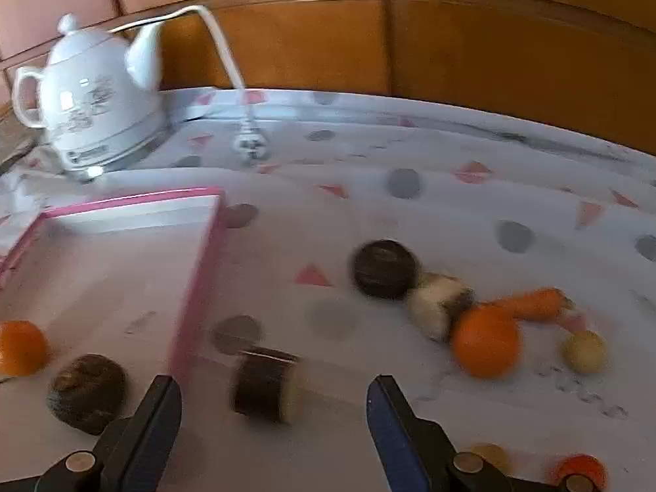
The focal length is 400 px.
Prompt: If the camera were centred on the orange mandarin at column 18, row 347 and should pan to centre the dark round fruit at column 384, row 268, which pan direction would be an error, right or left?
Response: Left

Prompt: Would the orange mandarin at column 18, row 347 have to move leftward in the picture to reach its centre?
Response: No

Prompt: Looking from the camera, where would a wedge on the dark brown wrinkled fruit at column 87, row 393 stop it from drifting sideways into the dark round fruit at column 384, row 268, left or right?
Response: Right

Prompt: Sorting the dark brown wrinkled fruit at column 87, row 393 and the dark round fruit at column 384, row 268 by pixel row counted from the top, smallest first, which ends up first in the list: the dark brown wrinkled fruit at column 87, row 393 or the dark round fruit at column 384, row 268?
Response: The dark round fruit

